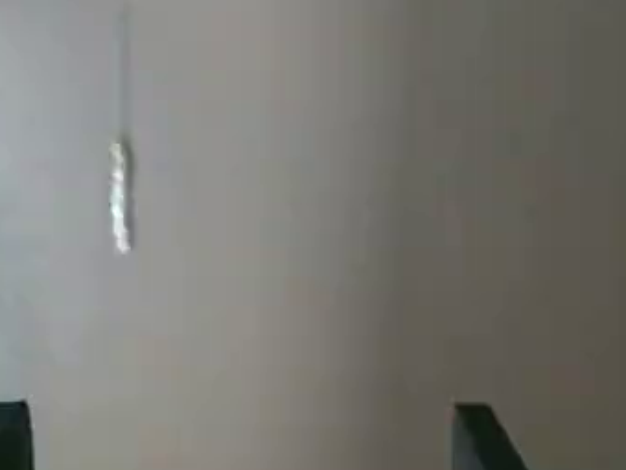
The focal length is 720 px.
Estimate the distance that separates the spot at pixel (323, 402) and the test tube brush seen at (120, 187).
Answer:
About 245 millimetres
I'd like the distance from the camera to the test tube brush seen at (120, 187).
Answer:
About 572 millimetres
Please tell me the depth of the spot at pixel (323, 325) as seen from the camera.
Answer:
About 593 millimetres
What is the true 3D distance from the spot at pixel (374, 122) to the spot at pixel (118, 74)?
Answer:
About 205 millimetres
Along the viewing direction, how far away is the spot at pixel (118, 74)?
Answer:
About 548 millimetres
Is the spot at pixel (323, 402) more than 1300 millimetres from where the picture was taken?
Answer:
No
The spot at pixel (374, 122) is how far from the camera?
Answer:
About 546 millimetres
Is the separation between the spot at pixel (168, 314) and the camera under 300 millimetres?
Answer:
No
